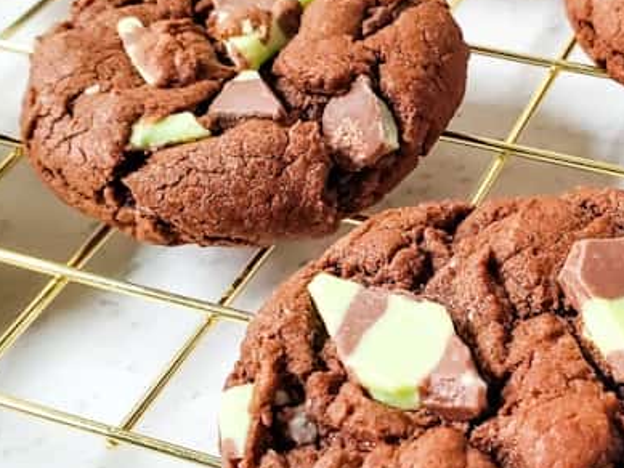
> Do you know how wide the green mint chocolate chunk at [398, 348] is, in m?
0.013m
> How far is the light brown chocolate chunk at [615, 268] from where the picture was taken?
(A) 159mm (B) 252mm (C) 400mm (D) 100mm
B
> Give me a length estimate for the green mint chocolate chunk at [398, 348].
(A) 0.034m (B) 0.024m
B
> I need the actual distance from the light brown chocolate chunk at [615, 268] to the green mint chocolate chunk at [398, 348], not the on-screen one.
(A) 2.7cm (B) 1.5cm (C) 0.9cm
A
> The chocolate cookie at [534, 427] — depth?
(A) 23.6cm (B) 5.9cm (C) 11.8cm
A
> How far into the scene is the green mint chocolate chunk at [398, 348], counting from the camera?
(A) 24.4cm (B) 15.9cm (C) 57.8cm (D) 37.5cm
A
